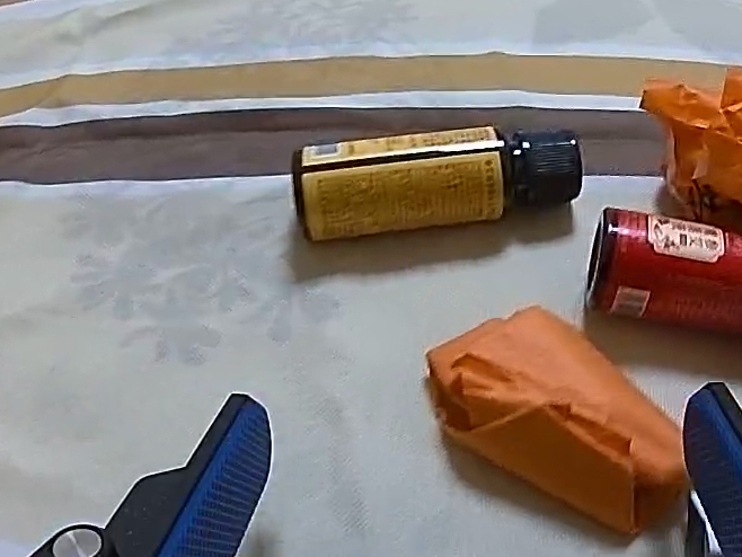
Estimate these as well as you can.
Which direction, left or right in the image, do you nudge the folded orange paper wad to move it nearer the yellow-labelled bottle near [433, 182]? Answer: left
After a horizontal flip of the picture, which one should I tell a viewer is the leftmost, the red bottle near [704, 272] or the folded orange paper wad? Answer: the red bottle
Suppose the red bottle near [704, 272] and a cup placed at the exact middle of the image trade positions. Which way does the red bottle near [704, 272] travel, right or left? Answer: left
